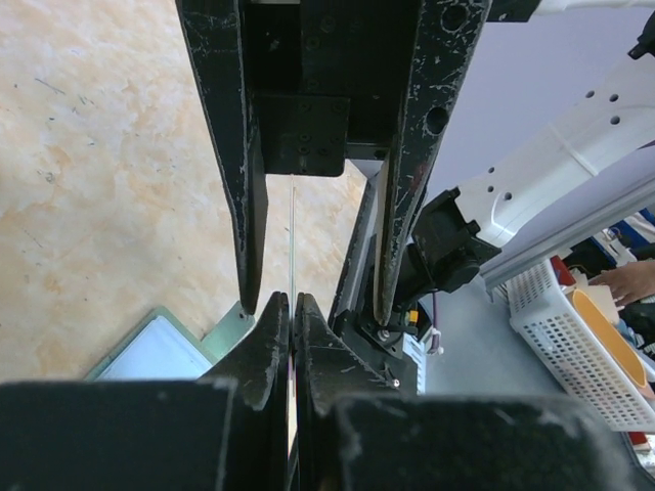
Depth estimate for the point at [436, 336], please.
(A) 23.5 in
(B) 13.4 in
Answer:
A
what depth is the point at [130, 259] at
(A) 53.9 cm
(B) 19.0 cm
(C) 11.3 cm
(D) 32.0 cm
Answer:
D
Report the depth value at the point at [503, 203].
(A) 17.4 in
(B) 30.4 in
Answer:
A
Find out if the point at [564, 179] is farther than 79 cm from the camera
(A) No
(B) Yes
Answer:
A
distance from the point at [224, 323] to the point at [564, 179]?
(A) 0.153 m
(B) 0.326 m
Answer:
B
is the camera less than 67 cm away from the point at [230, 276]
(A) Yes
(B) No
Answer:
A
